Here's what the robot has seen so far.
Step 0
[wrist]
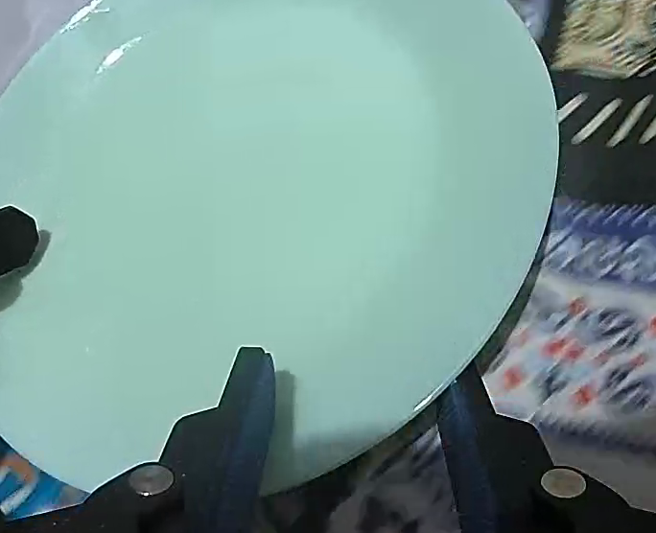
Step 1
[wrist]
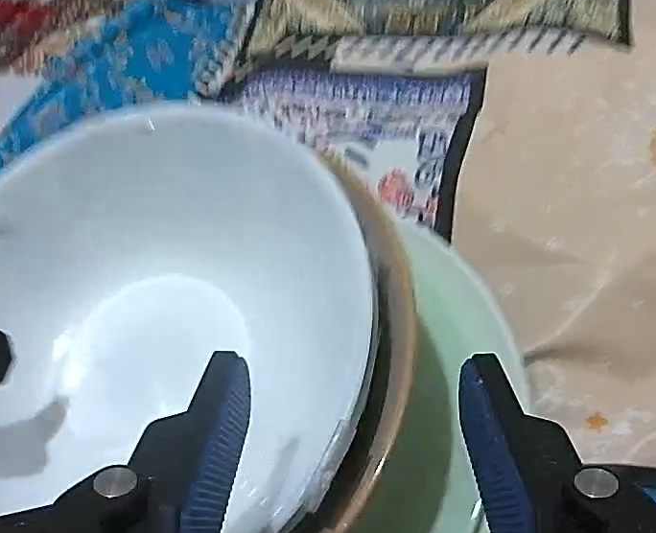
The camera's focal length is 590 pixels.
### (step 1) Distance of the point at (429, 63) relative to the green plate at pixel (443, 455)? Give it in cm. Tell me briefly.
Best guess: 20.5 centimeters.

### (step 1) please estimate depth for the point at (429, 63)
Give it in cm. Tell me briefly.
28.8 centimeters, roughly.

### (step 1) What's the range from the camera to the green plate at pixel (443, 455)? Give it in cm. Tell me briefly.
Maybe 15.8 centimeters.

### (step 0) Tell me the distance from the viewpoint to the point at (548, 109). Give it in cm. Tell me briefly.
12.9 centimeters from the camera.

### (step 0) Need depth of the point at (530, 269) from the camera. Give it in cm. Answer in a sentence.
The depth is 12.9 centimeters.

